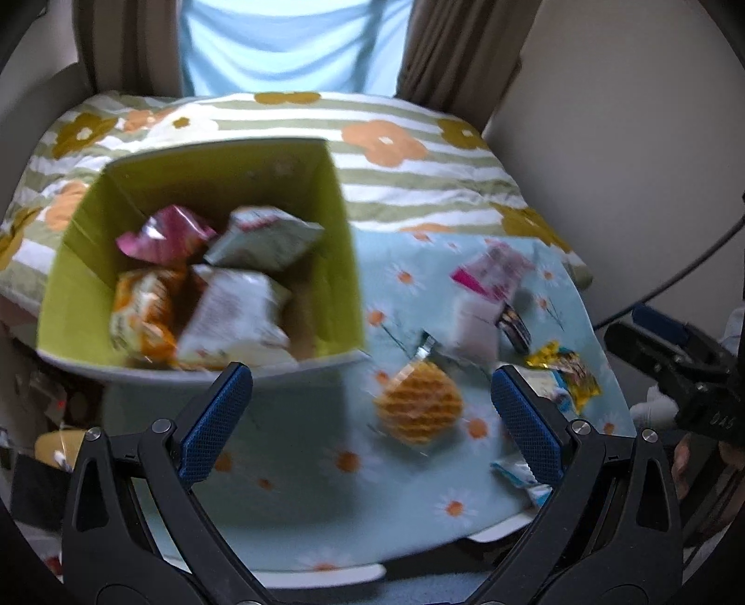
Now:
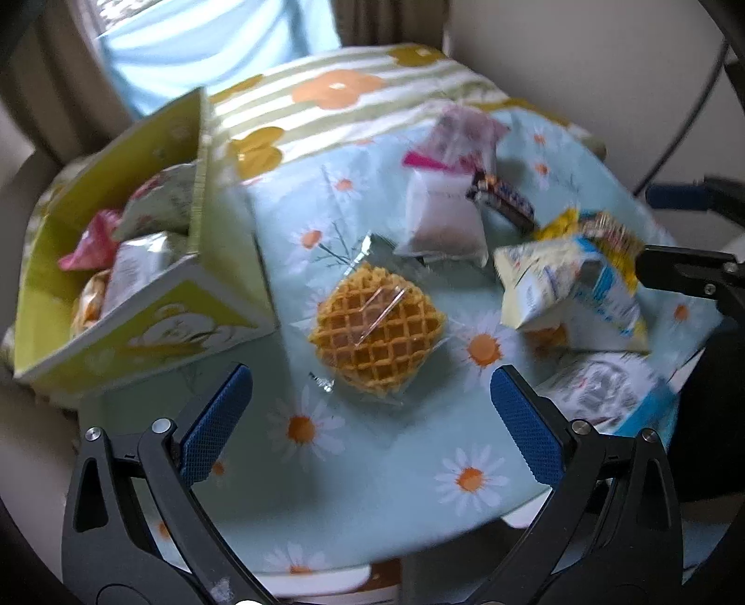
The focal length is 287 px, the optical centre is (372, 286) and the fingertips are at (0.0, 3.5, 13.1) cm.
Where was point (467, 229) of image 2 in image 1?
[489, 347]
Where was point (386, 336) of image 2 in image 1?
[430, 412]
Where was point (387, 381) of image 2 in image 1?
[421, 439]
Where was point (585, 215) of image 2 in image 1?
[563, 352]
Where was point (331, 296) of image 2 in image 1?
[398, 375]
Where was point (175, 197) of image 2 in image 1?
[280, 245]
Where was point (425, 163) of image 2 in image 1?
[469, 282]
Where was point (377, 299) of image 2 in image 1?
[430, 387]
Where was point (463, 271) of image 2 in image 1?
[477, 374]
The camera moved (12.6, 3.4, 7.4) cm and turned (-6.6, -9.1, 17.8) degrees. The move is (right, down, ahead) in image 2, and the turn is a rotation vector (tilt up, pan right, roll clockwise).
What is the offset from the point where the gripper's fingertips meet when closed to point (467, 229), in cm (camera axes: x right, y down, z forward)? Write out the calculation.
Match in image 1: (489, 347)
Lens distortion: too large to triangulate
Depth by eye ≈ 23.5 cm
Right of the camera ≈ 8.2 cm
Down from the camera ≈ -5.0 cm
Offset = (right, down, depth) - fingertips = (8.2, -5.0, 23.5) - (0.0, 3.5, 13.1) = (8.2, -8.5, 10.4) cm
Between the fingers? no
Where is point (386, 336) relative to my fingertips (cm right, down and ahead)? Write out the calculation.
Match in image 1: (430, 412)
Lens distortion: too large to triangulate
Depth by eye ≈ 19.9 cm
Right of the camera = (x - centre x) * depth / focal length = (386 - 372) * 19.9 / 287 = 1.0 cm
Down from the camera = (y - centre y) * depth / focal length = (336 - 286) * 19.9 / 287 = 3.5 cm
Offset = (right, down, depth) - fingertips = (1.0, 3.5, 19.9) - (0.0, 3.5, 13.1) = (1.0, 0.0, 6.8) cm
Between the fingers? no
